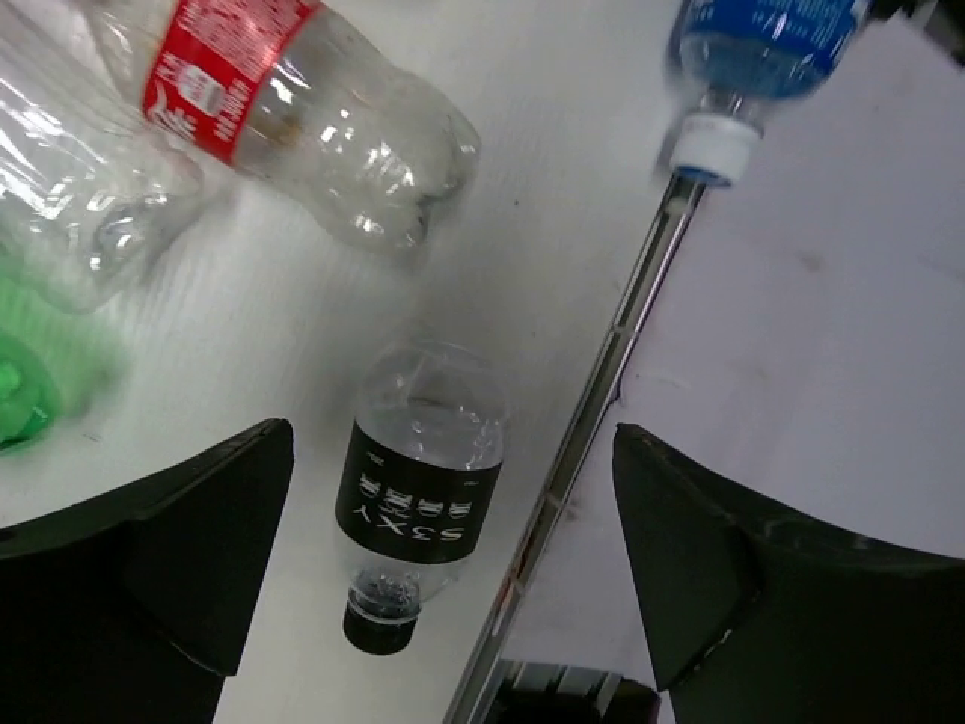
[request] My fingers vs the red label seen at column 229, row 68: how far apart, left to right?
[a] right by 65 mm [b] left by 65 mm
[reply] b
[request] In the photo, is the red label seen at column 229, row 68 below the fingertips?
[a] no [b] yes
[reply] a
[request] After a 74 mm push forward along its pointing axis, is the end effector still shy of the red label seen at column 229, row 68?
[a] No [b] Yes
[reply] b
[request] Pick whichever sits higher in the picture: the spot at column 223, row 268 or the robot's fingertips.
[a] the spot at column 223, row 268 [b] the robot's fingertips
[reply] a
